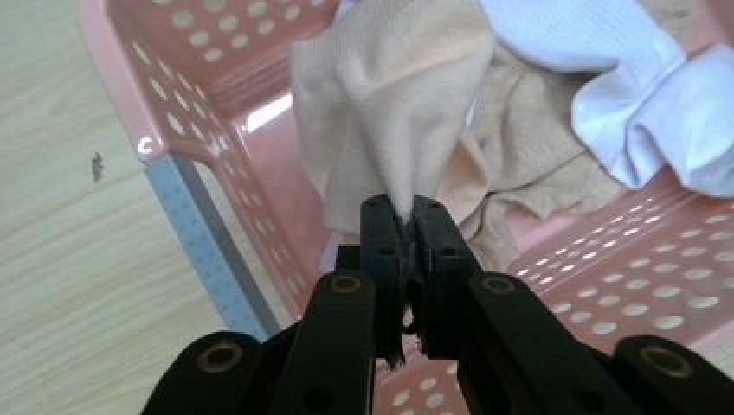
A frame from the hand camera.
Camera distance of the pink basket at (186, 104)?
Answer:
~15.7 cm
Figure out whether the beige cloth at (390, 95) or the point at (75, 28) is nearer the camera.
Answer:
The beige cloth at (390, 95)
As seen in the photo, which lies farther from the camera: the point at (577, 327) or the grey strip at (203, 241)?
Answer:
The point at (577, 327)
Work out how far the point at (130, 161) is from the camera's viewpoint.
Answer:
~20.7 cm
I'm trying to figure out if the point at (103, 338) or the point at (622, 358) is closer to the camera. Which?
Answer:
The point at (622, 358)
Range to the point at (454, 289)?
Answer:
~8.0 cm
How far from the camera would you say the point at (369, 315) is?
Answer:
~6.5 cm
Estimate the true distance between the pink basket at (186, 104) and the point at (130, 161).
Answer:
~7.7 cm
